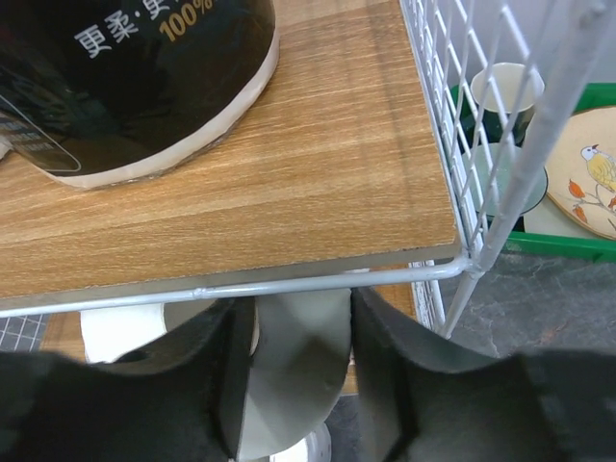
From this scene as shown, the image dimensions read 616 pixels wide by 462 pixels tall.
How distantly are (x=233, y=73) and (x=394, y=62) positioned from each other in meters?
0.05

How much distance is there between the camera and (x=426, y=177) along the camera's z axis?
0.09 m

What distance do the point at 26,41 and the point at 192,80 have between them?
0.04 meters

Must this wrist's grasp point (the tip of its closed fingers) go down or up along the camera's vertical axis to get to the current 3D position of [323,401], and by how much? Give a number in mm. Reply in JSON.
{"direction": "down", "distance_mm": 37}

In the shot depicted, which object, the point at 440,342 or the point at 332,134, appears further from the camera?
the point at 332,134

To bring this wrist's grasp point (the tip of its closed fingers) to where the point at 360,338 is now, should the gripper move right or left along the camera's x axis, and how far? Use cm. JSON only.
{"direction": "right", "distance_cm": 1.7}

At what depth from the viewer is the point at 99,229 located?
111 millimetres

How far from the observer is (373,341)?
0.291 feet

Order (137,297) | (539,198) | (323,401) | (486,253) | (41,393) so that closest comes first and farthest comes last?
(41,393) < (486,253) < (137,297) < (323,401) < (539,198)

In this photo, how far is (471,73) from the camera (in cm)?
54.7

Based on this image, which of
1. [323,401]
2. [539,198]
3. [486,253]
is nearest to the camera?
[486,253]

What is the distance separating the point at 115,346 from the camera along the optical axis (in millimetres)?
135

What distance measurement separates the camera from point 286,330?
125 mm

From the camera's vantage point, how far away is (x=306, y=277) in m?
0.10

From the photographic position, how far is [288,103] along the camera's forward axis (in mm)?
116

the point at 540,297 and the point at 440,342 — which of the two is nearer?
the point at 440,342

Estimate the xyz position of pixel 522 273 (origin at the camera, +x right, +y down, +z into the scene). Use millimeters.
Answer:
(273, 53, 473)

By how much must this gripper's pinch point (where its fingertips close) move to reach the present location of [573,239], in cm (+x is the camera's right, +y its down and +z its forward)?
(30.2, -1.2, 27.0)

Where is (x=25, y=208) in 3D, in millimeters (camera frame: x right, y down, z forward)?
(-93, -8, 123)

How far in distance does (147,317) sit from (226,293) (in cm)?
4.8

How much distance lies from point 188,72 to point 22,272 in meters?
0.08

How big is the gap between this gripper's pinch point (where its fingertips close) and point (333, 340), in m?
0.03

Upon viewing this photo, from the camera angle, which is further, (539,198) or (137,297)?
(539,198)

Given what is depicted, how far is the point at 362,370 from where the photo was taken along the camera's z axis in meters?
0.10

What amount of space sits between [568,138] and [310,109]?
53.8 cm

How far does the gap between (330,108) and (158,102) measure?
0.05 m

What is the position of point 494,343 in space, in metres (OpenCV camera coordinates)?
(0.225, 0.133, 0.446)
